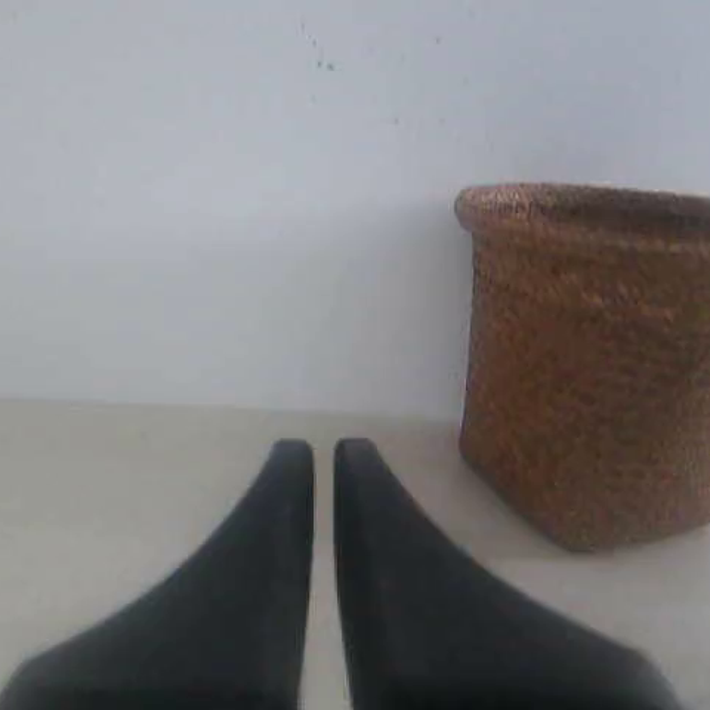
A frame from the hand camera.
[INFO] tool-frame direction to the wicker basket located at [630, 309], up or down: Down.
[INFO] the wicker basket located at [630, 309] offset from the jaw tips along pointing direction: 331 millimeters.
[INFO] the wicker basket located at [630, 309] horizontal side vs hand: Right.
